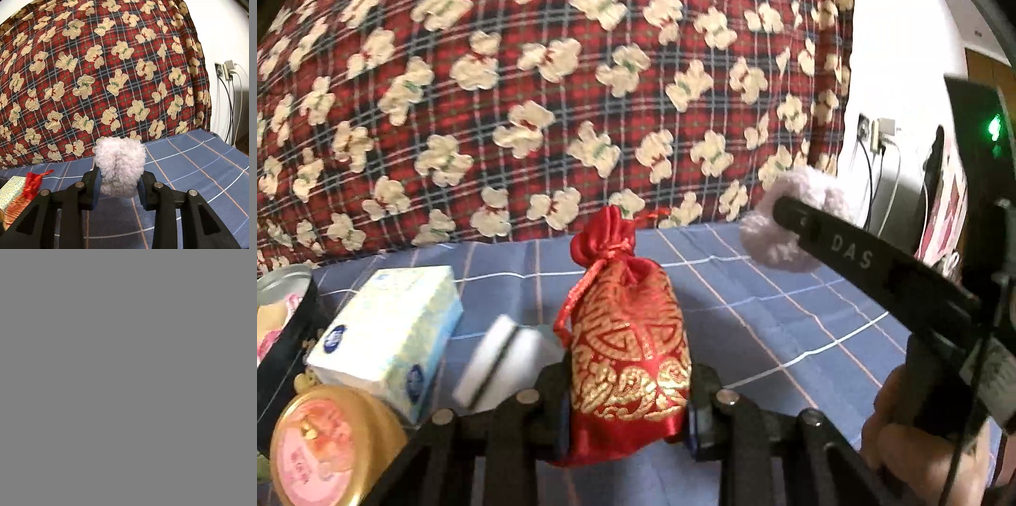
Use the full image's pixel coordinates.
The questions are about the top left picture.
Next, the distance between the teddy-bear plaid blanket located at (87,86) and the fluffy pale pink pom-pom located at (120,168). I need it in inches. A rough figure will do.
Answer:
12 inches
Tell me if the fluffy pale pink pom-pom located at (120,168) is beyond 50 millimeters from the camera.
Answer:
Yep
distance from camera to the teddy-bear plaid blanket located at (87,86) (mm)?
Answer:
338 millimeters
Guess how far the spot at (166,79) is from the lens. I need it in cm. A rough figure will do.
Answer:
38 centimeters
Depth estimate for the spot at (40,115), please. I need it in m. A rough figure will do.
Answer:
0.32 meters
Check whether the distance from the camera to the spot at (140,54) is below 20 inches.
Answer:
Yep
